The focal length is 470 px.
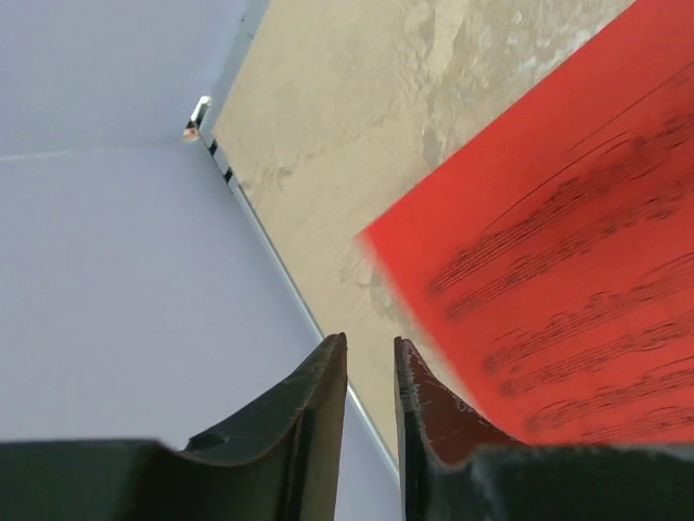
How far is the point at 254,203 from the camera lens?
1.240 ft

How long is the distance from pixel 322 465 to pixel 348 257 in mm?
239

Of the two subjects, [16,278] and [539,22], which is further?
[16,278]

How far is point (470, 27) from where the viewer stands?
7.93 inches

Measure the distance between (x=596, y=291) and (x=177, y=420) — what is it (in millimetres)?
291

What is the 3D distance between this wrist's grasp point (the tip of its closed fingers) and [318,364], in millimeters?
37

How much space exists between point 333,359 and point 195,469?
0.080 m

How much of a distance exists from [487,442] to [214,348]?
332 millimetres

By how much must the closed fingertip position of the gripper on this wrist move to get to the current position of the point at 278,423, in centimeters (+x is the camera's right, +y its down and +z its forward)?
(-1.9, 0.2, -6.8)

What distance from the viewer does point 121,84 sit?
1.168ft

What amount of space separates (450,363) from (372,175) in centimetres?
11.9

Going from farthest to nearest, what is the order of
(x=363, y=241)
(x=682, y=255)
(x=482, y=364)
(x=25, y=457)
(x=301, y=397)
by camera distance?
(x=363, y=241) > (x=482, y=364) > (x=682, y=255) > (x=301, y=397) > (x=25, y=457)

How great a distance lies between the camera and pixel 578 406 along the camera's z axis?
215 mm

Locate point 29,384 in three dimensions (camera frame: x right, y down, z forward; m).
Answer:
(-0.199, 0.079, 0.313)

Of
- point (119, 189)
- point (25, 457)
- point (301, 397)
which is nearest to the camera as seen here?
point (25, 457)

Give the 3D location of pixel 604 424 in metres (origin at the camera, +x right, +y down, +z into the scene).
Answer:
(0.122, 0.078, 0.207)

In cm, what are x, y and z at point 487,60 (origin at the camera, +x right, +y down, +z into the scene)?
(6.2, -8.8, 20.0)

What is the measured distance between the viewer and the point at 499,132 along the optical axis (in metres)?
0.205

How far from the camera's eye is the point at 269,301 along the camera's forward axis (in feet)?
1.361

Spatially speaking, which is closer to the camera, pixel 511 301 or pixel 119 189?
pixel 511 301

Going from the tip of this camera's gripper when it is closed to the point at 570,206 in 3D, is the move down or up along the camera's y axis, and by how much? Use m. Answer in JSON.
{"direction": "up", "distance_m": 0.049}

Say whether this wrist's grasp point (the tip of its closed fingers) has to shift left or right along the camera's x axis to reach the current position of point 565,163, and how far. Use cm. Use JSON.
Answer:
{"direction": "right", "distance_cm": 8.4}

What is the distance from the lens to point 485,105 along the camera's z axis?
0.679ft

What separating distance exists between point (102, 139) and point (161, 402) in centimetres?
21.9

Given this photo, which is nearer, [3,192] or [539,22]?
[539,22]

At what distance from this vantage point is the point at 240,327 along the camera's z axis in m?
0.394

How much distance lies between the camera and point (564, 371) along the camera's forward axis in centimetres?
21.5
